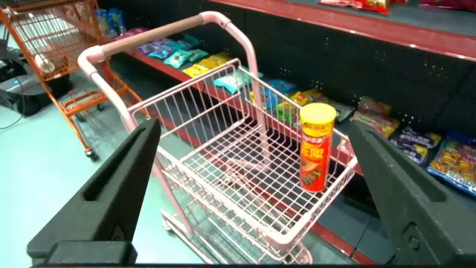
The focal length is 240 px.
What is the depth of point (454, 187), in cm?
66.1
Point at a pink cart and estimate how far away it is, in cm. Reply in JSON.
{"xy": [149, 36], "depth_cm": 60.4}
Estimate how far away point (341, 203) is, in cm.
108.0
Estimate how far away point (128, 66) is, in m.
1.988
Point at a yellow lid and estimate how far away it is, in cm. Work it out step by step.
Pixel: (318, 113)
Edges: (300, 113), (336, 113)
Size in the image = 336 - 300 = 36 px
Real size ≈ 6.8 cm
Distance = focal length · real size / size in the image = 240 · 6.8 / 36 = 45.3 cm
